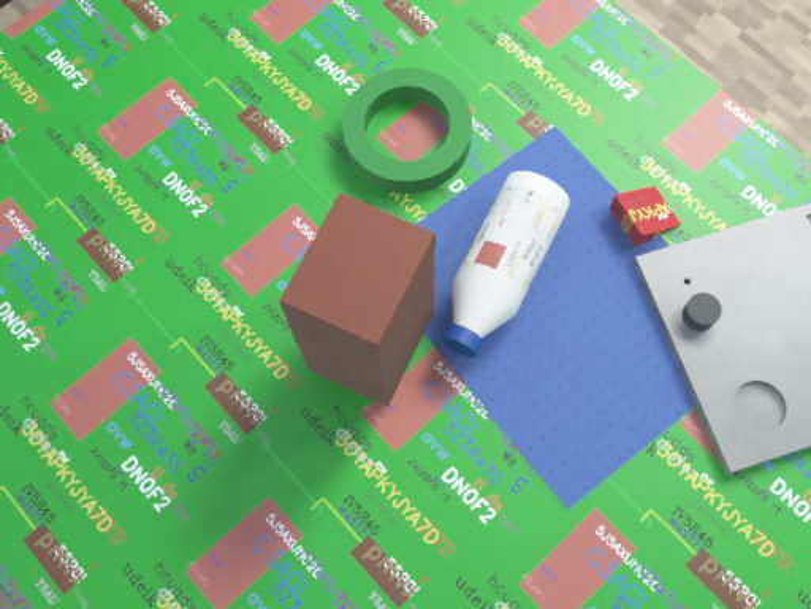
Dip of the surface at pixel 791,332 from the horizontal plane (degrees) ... 0
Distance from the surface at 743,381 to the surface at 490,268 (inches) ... 9
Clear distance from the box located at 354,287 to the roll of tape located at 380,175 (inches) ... 3
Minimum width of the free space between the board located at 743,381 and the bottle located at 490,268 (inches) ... 3
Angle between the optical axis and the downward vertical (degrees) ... 20
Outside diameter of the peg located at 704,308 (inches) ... 1
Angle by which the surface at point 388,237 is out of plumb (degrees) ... 90
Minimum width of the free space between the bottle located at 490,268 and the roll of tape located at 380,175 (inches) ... 2
